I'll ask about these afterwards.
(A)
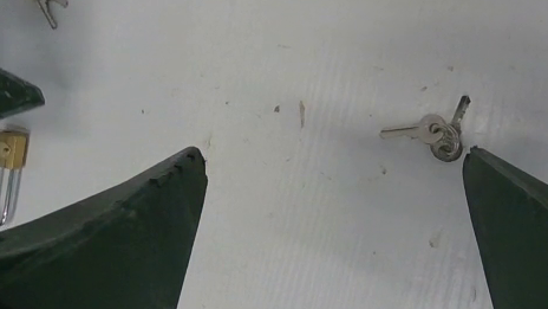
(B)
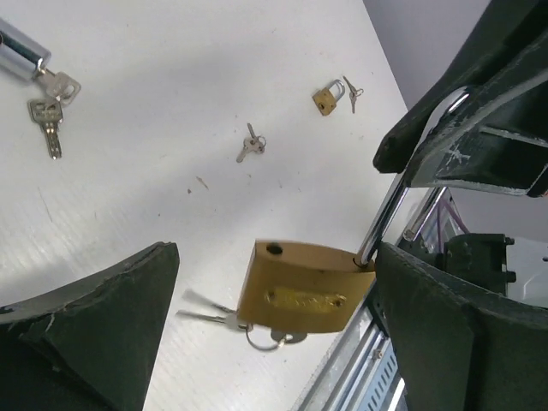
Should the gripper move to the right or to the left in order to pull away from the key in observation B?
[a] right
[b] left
[a] right
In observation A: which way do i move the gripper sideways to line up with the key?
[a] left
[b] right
[b] right
